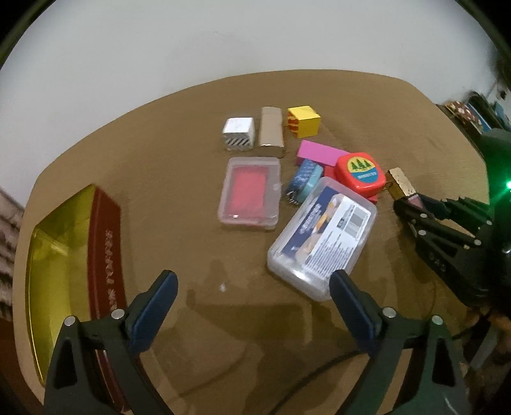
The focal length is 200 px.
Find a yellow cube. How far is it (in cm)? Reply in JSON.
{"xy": [303, 121], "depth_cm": 21.9}
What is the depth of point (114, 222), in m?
0.184
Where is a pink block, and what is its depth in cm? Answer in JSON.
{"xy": [319, 153], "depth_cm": 20.7}
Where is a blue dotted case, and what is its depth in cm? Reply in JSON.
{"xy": [304, 178], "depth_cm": 17.3}
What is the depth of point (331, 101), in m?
0.286
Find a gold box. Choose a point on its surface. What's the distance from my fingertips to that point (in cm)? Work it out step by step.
Where the fingertips would meet: at (256, 269), depth ≈ 13.1 cm
Gold box: at (271, 131), depth ≈ 22.3 cm
Ahead = object depth - fingertip depth = 22.3 - 13.1 = 9.2 cm
Right of the fingertips ≈ 1.8 cm
Down from the fingertips ≈ -14.0 cm
Total distance = sqrt(ahead^2 + right^2 + down^2) = sqrt(9.2^2 + 1.8^2 + (-14.0)^2) = 16.8 cm
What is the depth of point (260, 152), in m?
0.222
